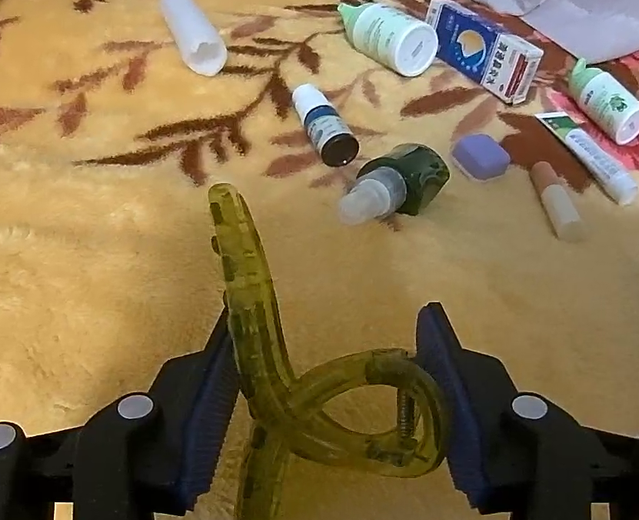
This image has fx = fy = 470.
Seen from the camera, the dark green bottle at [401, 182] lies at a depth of 8.7 in.
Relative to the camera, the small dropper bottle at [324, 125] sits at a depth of 10.4 in.
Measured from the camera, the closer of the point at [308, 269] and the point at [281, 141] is the point at [308, 269].
